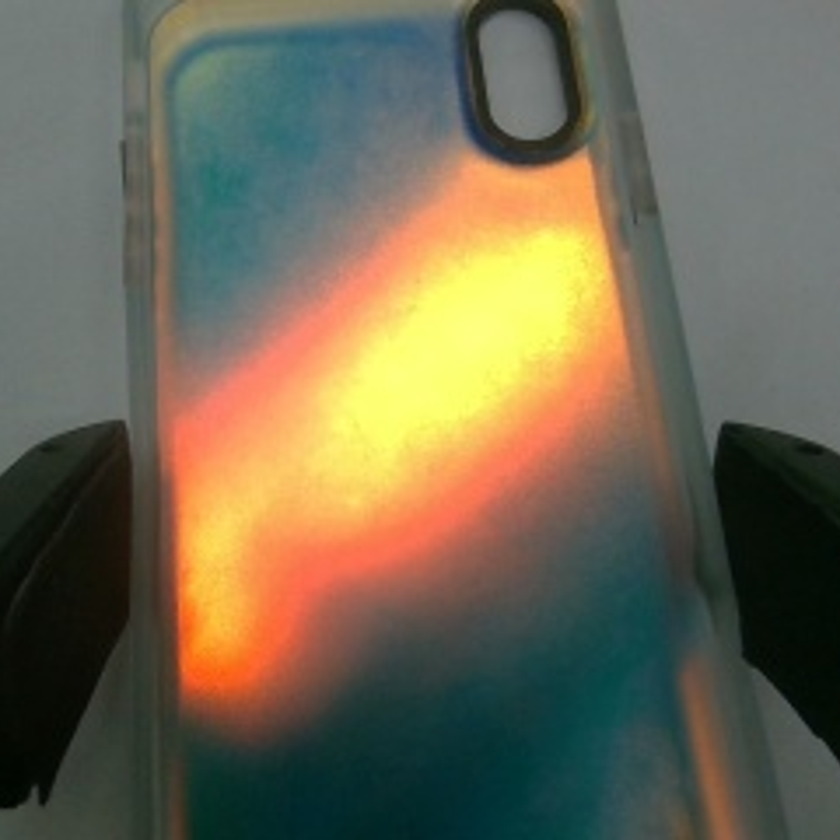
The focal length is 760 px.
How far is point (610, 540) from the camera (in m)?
0.083
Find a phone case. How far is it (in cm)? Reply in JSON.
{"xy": [432, 631], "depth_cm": 8.0}
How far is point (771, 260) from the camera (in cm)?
9.4
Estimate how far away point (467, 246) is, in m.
0.092
